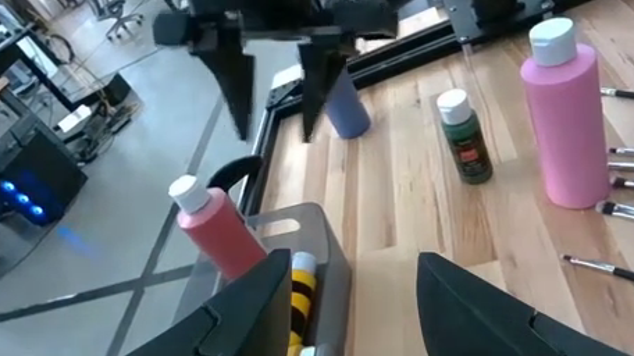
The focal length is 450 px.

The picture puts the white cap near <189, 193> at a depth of 31.7 cm.
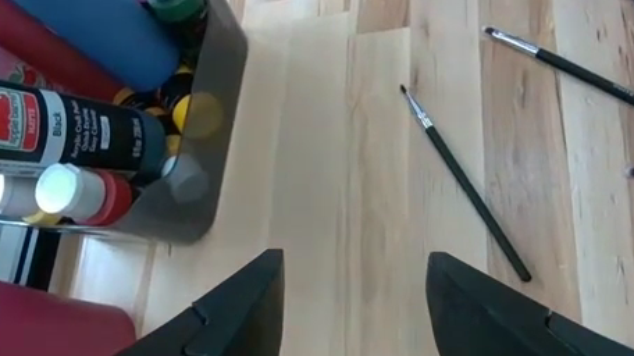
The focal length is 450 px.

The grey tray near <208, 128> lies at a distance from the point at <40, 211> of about 11.3 cm.
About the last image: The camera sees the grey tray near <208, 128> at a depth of 30.5 cm.
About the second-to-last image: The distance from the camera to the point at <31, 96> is 404.6 cm.
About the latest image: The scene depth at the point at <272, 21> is 35.8 cm.
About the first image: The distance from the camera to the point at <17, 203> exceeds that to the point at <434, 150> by 251.7 cm.
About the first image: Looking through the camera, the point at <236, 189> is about 64.7 cm away.
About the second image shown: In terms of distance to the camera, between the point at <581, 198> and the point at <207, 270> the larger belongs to the point at <207, 270>.
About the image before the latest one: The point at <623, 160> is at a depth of 40.1 cm.
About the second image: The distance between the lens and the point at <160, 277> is 31.2 cm.
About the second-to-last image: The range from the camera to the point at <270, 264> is 9.5 cm.
